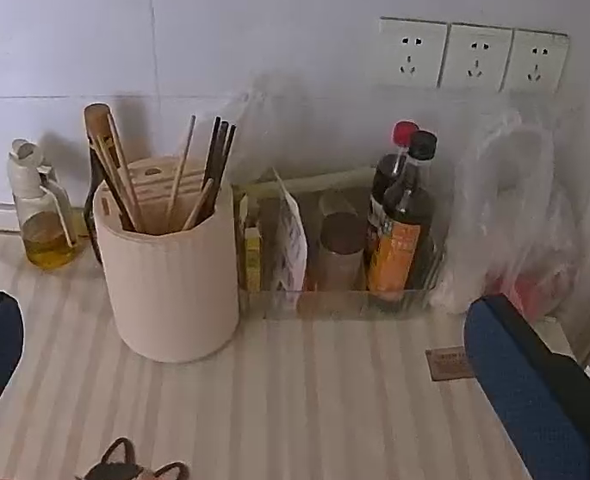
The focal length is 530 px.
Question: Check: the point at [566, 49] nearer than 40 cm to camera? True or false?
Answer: false

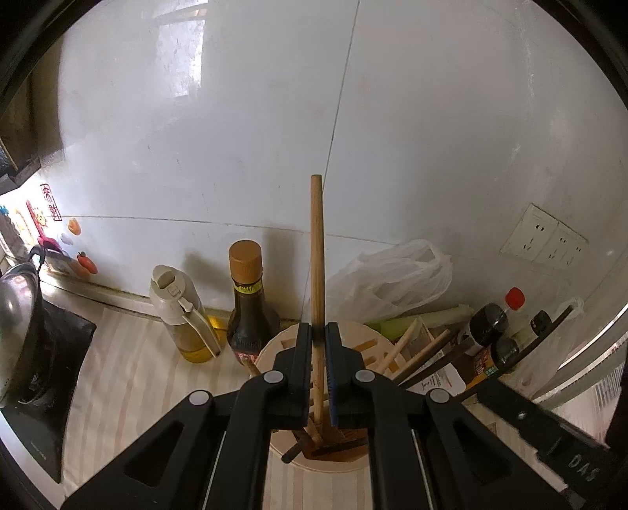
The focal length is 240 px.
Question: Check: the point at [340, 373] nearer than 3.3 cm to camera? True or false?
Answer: false

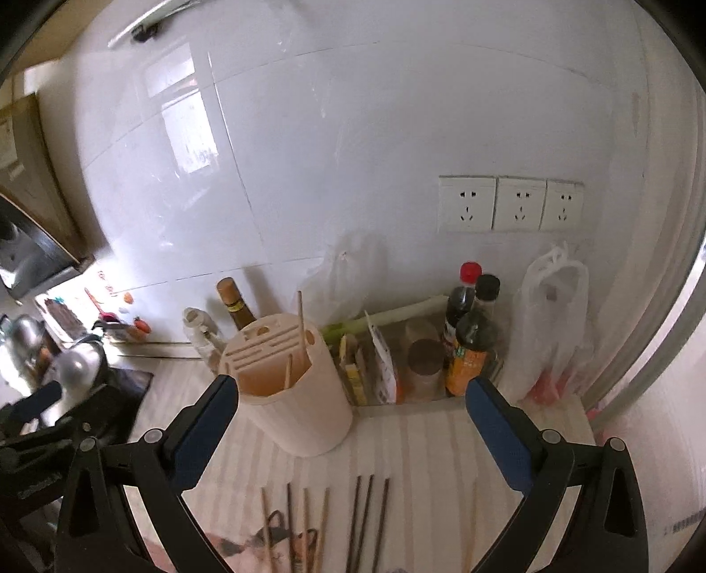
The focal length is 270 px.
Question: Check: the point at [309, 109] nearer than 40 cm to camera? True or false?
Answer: true

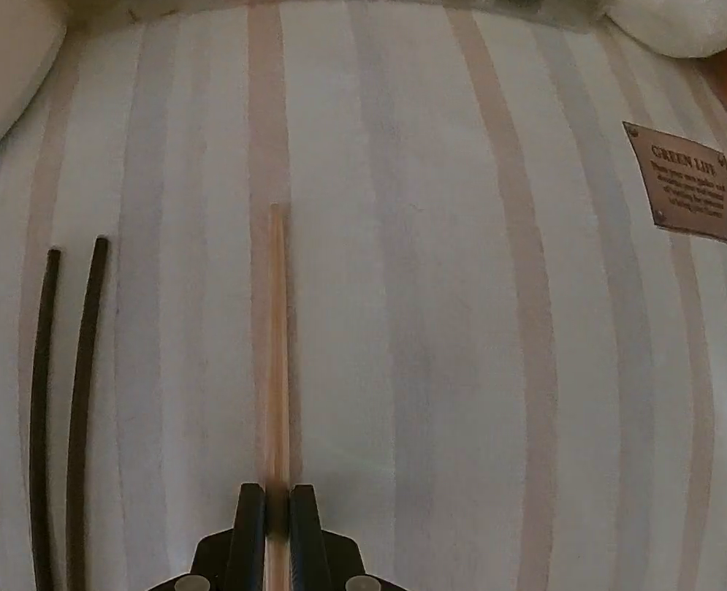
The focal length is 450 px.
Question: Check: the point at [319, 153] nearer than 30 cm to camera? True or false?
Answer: true

